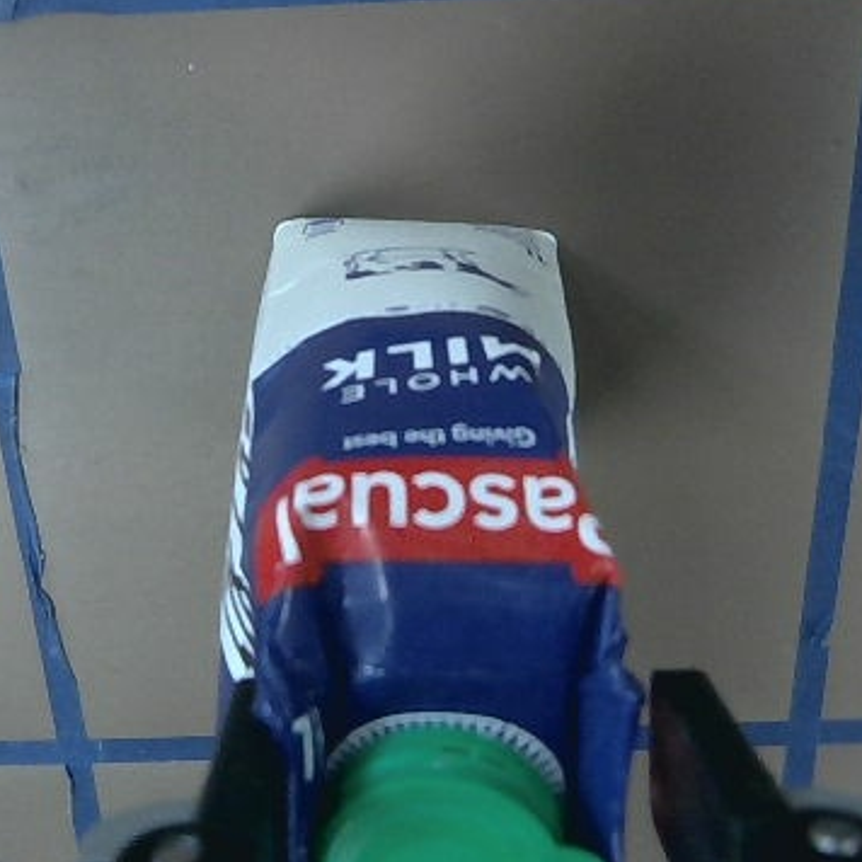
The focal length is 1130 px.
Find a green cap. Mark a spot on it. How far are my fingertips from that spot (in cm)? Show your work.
Where the fingertips would meet: at (472, 734), depth ≈ 16.0 cm
Green cap: at (446, 824), depth ≈ 13.0 cm
Forward = object depth − fingertip depth = 13.0 − 16.0 = -3.0 cm
Right of the fingertips ≈ -0.5 cm
Down from the fingertips ≈ 0.0 cm
Distance = √(forward² + right² + down²) = √((-3.0)² + (-0.5)² + 0.0²) = 3.0 cm
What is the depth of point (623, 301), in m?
0.304
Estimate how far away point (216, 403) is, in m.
0.318
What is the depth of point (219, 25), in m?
0.279
